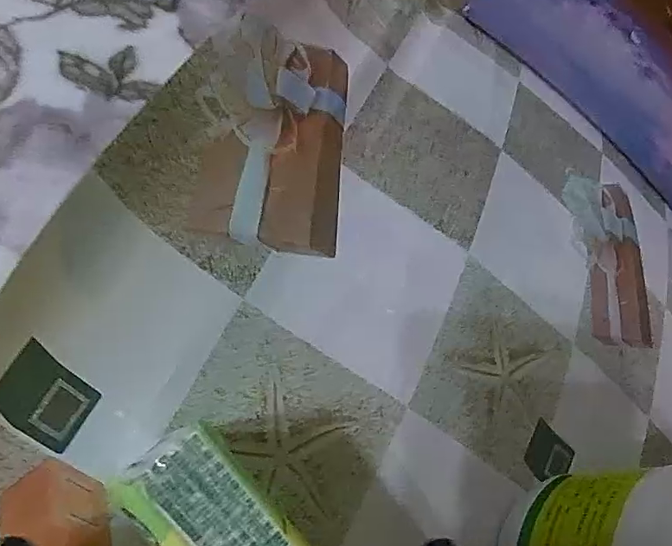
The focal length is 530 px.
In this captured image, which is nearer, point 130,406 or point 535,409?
point 130,406

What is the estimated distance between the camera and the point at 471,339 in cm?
18.5

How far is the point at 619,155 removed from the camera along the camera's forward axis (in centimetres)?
28.5

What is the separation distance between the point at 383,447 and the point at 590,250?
15.0cm

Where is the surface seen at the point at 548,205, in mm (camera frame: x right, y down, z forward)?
(99, -35, 234)

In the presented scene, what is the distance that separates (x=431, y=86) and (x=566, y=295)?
10.7cm

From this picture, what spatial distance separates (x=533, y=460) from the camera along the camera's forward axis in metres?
0.18

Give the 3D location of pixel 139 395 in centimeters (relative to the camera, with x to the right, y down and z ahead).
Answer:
(-5.1, 3.1, 12.9)

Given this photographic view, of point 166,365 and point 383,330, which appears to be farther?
point 383,330

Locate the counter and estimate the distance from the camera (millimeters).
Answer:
(400,344), 172 millimeters

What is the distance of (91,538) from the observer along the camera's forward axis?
11.1cm

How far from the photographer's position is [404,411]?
16.4 centimetres

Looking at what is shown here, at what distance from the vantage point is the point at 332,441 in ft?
0.49

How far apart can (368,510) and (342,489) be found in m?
0.01

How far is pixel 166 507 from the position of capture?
8.2 cm

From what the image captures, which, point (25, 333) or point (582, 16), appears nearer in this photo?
point (25, 333)

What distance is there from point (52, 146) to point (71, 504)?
0.11 meters

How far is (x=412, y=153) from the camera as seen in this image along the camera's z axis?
20.8cm
